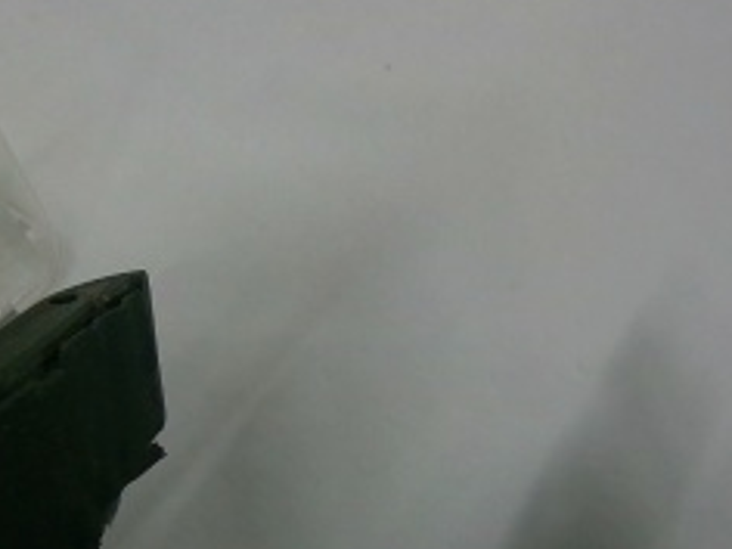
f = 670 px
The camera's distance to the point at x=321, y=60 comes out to 16 cm.
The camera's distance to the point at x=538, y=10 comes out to 17 cm.
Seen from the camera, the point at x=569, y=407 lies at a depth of 12 cm.
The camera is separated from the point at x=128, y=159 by 14 cm.
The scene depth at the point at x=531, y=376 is 13 cm.
